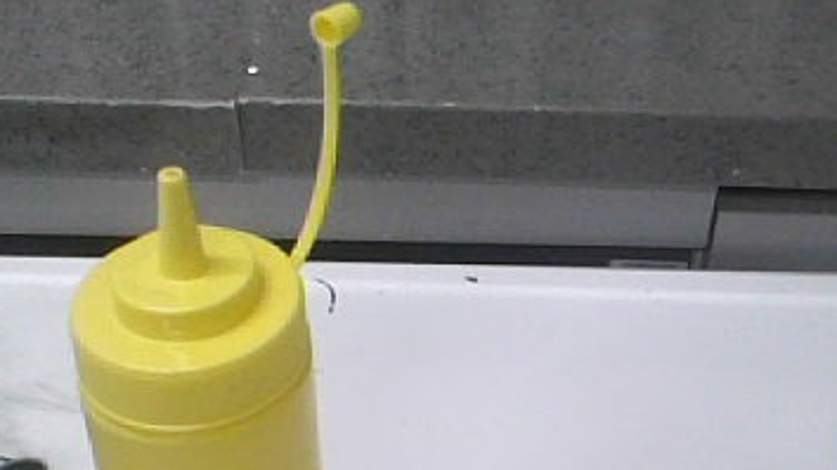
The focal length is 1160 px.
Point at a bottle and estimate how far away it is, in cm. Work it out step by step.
Pixel: (190, 324)
Opposite edges: (76, 364), (310, 374)
Size in the image = √((310 − 76)² + (374 − 364)²) = 234 px
True size ≈ 6.0 cm
Distance = focal length × true size ÷ size in the image = 1160 × 6.0 ÷ 234 = 29.7 cm
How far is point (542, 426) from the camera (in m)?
0.491
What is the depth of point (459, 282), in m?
0.566
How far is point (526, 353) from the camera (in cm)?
52.7
